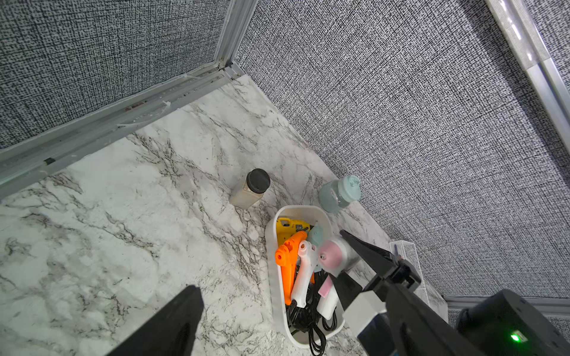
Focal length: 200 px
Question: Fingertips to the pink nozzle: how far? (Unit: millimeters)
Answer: Approx. 172 mm.

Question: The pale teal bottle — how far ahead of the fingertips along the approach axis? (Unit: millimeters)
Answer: Approx. 393 mm.

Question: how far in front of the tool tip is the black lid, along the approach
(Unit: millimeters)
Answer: Approx. 263 mm.

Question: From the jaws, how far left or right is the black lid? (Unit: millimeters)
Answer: Left by 59 mm.

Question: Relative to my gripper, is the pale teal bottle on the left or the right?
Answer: Right.

